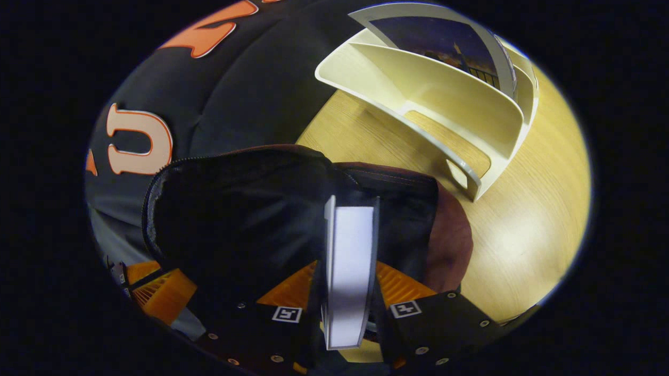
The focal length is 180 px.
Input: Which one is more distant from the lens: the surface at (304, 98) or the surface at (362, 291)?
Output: the surface at (304, 98)
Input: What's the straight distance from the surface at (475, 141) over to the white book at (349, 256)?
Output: around 0.275 m
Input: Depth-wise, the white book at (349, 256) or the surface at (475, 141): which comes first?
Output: the white book at (349, 256)
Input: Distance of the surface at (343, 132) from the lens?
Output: around 0.423 m
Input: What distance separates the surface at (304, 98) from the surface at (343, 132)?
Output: around 0.157 m
